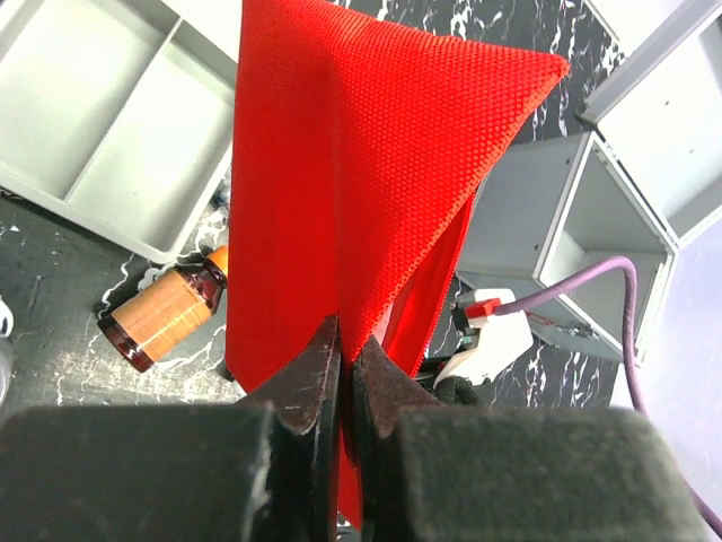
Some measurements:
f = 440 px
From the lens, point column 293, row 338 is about 6.0 inches away.
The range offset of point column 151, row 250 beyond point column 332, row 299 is 6.0 inches.
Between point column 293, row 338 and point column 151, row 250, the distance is 6.8 inches.
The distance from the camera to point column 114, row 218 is 11.8 inches.
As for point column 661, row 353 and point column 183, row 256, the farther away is point column 661, row 353.
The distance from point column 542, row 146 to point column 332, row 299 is 16.0 inches.
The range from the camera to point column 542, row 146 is 17.9 inches.
